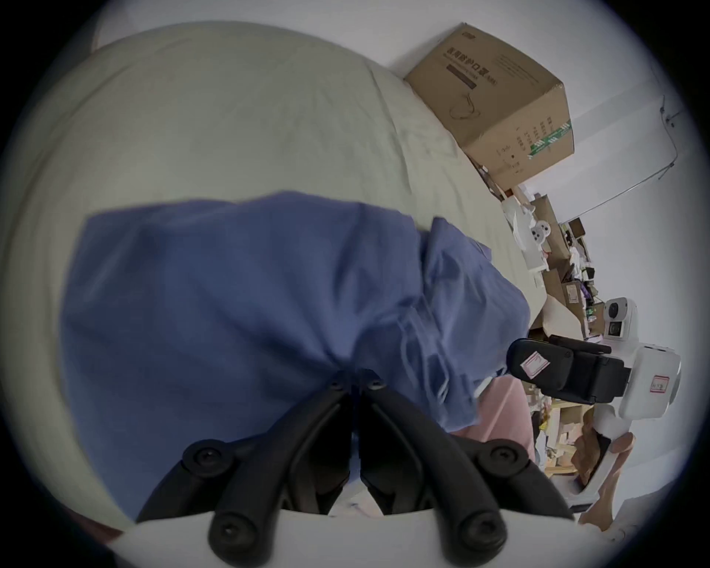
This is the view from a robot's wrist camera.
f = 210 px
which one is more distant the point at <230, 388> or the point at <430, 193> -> The point at <430, 193>
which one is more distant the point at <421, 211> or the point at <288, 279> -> The point at <421, 211>
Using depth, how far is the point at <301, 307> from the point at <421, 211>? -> 18.7 cm
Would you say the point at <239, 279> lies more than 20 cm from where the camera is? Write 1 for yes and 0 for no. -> 0
